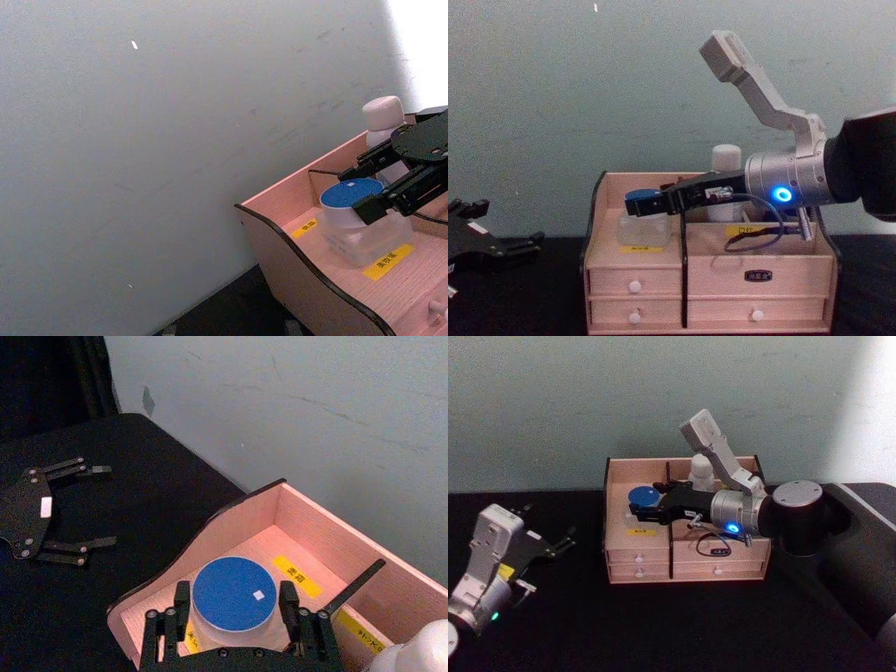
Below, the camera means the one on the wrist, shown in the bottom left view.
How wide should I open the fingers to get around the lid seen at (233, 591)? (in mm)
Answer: 46 mm
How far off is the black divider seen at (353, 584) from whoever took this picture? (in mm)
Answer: 185 mm
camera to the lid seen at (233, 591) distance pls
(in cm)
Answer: 15.3 cm
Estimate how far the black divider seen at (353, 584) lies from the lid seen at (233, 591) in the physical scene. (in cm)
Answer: 8.9 cm
